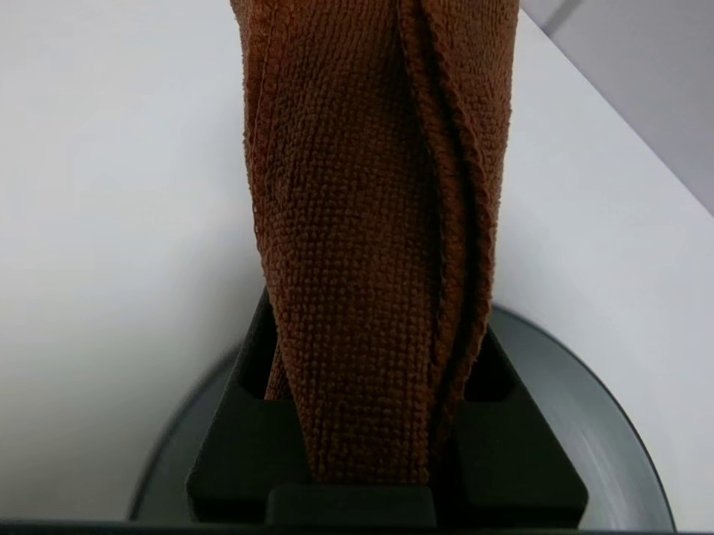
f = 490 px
Input: closest to cam between the point at (x=313, y=339) and the point at (x=700, y=148)? Answer in a sentence.
Output: Of the point at (x=313, y=339) and the point at (x=700, y=148), nearest the camera position is the point at (x=313, y=339).
Input: Please report the distance between the lens and the point at (x=89, y=406). Answer in a sentence.
Output: The estimated depth of the point at (x=89, y=406) from the camera is 0.202 m.
Input: whether the point at (x=397, y=407) is farther from the viewer than the point at (x=664, y=441)
Output: No
Input: distance the point at (x=664, y=441) and the point at (x=57, y=196)
Answer in a sentence.
Output: The 3D distance between the point at (x=664, y=441) and the point at (x=57, y=196) comes to 0.339 m.
